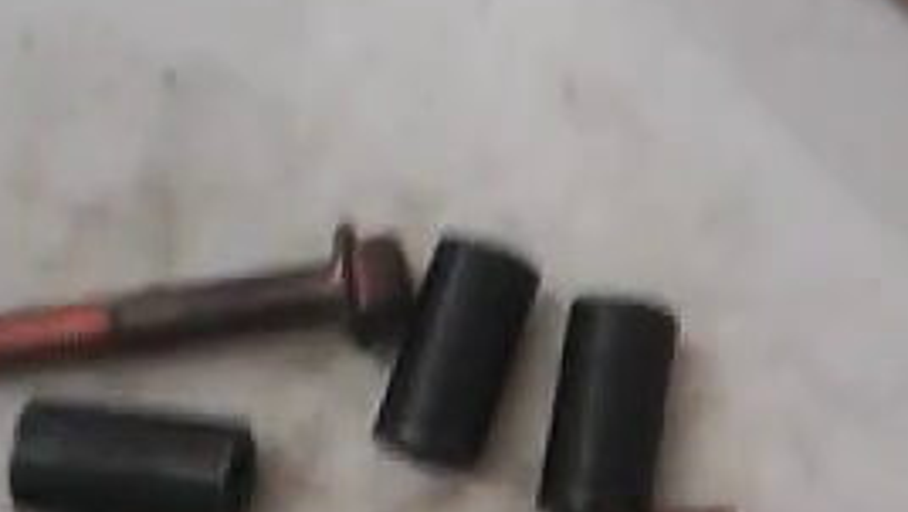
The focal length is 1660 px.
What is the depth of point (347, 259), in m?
0.259
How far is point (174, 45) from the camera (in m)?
0.281
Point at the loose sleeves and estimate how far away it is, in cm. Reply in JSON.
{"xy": [130, 462], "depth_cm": 25.3}
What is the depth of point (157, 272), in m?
0.274
